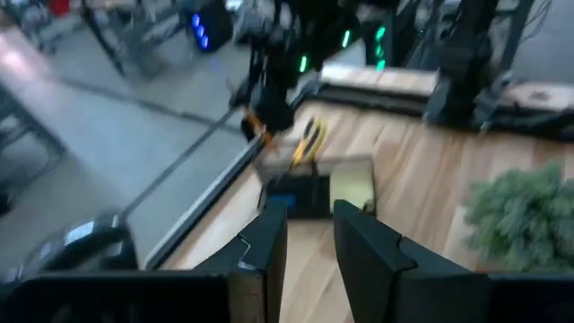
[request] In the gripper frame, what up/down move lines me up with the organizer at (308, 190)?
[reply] Down by 0.170 metres.
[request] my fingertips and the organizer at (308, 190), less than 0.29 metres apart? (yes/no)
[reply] No.
